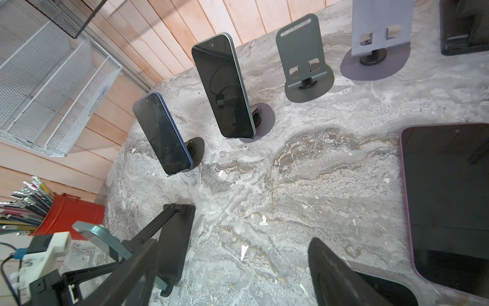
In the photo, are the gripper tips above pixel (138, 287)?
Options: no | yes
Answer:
yes
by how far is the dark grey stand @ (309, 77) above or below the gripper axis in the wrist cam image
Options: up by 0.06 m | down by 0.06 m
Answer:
up by 0.06 m
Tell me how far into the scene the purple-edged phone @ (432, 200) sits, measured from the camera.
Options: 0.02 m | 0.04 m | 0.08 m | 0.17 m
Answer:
0.17 m
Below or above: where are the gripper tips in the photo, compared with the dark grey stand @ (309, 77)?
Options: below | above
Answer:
below
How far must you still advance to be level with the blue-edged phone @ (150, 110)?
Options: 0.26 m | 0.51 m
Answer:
0.26 m
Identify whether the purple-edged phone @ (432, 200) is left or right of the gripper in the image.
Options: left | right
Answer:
right
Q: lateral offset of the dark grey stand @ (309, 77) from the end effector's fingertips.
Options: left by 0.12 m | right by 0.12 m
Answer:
right by 0.12 m
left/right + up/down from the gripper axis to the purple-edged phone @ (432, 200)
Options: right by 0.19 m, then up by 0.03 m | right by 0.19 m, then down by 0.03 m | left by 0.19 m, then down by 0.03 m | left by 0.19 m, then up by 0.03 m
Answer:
right by 0.19 m, then down by 0.03 m
